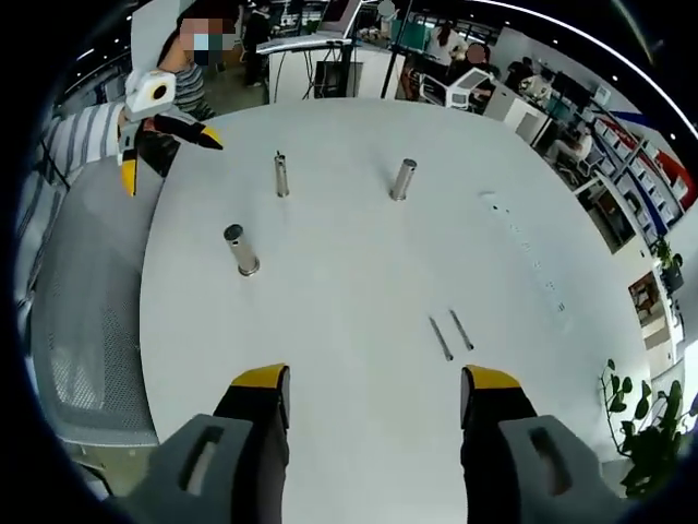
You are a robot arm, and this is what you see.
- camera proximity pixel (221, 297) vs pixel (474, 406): Pixel (474, 406).
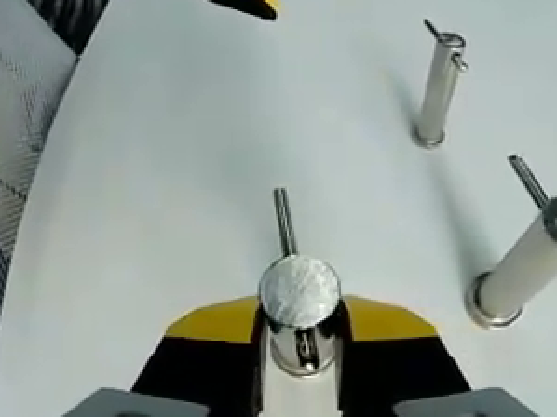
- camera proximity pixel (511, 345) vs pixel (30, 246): Pixel (511, 345).
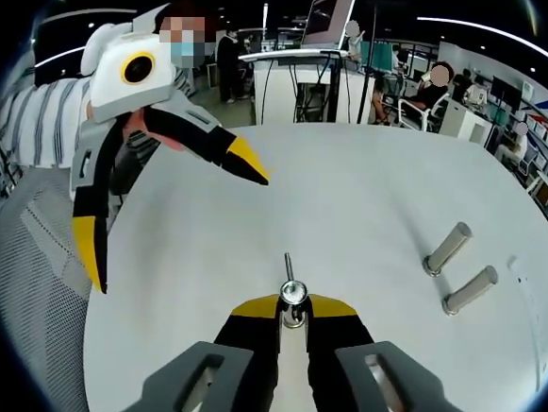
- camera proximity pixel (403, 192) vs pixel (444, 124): Pixel (403, 192).
